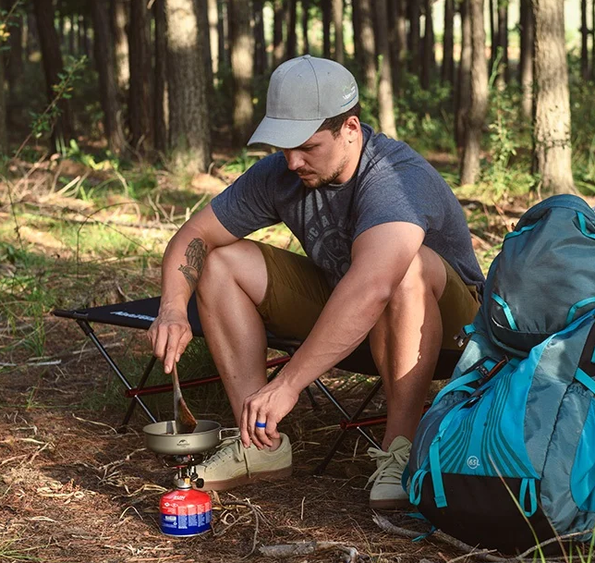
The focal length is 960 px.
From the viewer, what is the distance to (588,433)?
2456 mm

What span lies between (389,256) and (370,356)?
56 cm

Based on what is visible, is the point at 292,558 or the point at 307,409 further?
the point at 307,409

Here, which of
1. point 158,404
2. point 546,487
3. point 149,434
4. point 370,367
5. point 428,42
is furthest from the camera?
point 428,42

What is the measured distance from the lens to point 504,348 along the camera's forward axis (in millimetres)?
2768

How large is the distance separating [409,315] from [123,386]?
1.80 metres

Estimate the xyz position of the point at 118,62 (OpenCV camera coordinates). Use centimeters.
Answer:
(-328, -402, 1781)

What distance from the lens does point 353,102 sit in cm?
306

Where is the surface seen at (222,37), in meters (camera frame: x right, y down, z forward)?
(-3.04, -9.85, 39.03)

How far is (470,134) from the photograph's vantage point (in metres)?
10.5

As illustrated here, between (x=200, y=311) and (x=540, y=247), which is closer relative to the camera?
(x=540, y=247)

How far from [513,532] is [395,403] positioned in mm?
737

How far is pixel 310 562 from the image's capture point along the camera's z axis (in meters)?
2.60

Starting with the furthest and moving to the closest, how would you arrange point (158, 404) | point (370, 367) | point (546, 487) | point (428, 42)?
point (428, 42)
point (158, 404)
point (370, 367)
point (546, 487)

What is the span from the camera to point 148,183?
9545 millimetres

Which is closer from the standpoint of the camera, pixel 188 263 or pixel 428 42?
pixel 188 263

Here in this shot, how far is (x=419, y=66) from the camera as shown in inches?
1426

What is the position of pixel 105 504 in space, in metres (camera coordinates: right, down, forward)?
(-0.62, 0.72, 3.11)

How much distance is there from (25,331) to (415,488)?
3186mm

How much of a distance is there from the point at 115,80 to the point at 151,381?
12261 millimetres

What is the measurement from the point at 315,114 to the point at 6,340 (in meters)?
2.76

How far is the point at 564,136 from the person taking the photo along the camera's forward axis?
8.48 m

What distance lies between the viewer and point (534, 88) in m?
8.55
